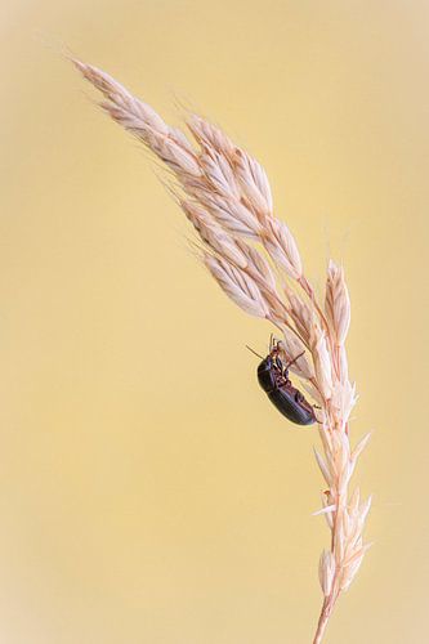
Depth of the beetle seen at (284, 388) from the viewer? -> around 13 cm
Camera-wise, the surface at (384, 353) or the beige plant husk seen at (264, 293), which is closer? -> the beige plant husk seen at (264, 293)
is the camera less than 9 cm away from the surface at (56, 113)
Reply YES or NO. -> NO
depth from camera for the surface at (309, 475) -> around 15 cm
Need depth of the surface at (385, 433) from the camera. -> around 15 cm
